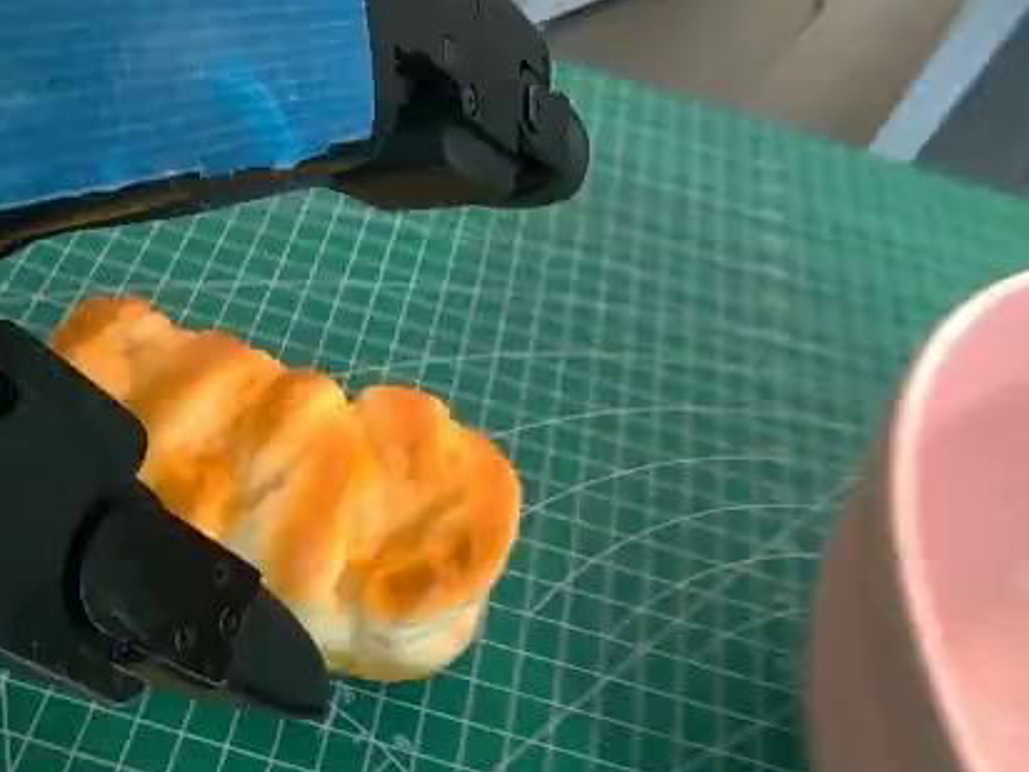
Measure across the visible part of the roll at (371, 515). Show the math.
Physical size ≈ 9.0 cm
Endpoints: (184, 328), (481, 625)
Apparent size = √((481 - 184)² + (625 - 328)²) = 420 px
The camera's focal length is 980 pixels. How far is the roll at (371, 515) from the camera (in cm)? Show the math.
Distance from the camera = focal length · physical size / apparent size = 980 · 9.0 / 420 = 21.0 cm
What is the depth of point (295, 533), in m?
0.192
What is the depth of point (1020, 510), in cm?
23.9
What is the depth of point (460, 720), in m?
0.211
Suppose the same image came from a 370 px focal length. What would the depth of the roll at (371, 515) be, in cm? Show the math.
Distance from the camera = focal length · physical size / apparent size = 370 · 9.0 / 420 = 7.9 cm
